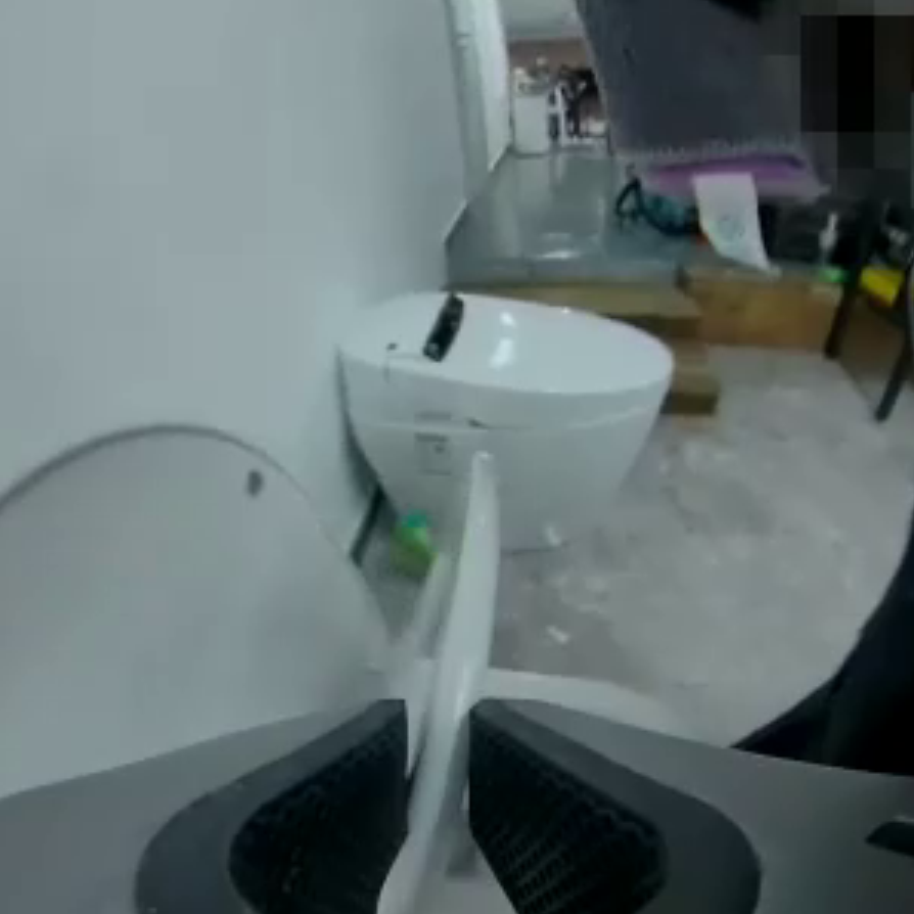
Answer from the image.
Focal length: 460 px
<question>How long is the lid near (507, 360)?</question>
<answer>24.4 in, roughly.</answer>
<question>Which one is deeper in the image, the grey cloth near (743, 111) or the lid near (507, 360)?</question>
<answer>I'd go with the lid.</answer>
